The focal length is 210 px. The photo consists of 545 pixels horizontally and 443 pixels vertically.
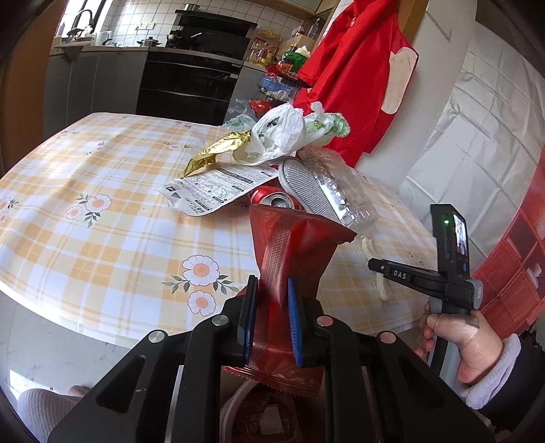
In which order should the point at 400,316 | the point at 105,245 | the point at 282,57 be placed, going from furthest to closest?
the point at 282,57, the point at 400,316, the point at 105,245

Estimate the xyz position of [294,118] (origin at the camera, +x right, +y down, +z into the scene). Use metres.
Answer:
(0.028, -0.131, 0.229)

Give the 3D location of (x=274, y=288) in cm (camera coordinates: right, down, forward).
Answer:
(0.2, 3.5, 11.5)

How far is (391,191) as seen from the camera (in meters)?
0.860

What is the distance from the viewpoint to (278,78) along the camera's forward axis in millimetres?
1156

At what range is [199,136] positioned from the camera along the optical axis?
47.4 cm

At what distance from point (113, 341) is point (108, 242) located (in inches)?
4.29

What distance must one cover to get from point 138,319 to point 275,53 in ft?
7.544

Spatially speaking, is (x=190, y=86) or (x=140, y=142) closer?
(x=140, y=142)

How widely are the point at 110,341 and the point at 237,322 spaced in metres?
0.139

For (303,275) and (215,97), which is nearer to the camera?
(303,275)

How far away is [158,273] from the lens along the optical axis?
0.182 m

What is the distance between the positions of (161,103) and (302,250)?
210.3 cm

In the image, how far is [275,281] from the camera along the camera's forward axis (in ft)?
0.383

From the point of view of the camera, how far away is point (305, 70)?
642 millimetres

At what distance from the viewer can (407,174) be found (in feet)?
2.653

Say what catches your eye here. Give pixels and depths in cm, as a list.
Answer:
- red wrapper (290,259): 11.9 cm

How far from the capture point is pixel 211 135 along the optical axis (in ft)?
1.643
